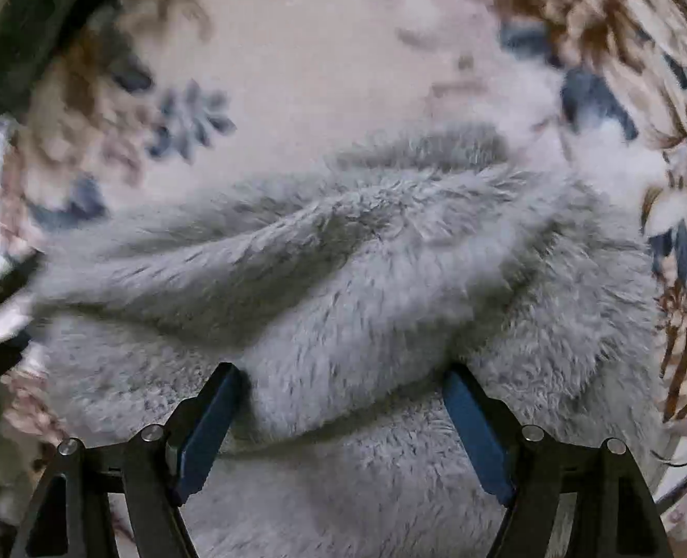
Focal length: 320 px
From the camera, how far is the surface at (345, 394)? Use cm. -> 10.8
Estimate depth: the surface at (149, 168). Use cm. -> 15.9
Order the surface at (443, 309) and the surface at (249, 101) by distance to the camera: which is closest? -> surface at (443, 309)
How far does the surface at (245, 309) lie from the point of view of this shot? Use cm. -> 12.0
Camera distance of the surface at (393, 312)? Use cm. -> 10.6
